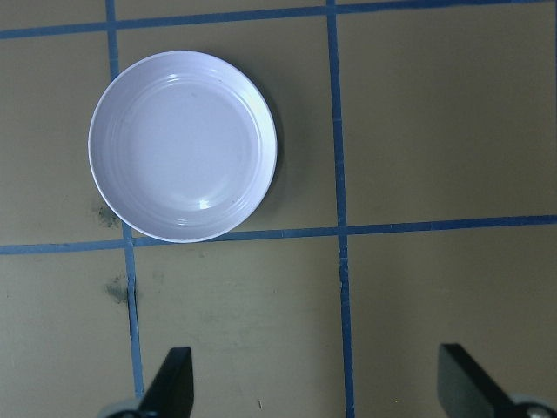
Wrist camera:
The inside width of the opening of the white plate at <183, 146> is 19 centimetres.
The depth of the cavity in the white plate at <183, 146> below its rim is 2 centimetres.
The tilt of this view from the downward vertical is 4°.
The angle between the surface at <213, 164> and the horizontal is 0°.
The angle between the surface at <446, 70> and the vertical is 90°.
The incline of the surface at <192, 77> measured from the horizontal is 30°.
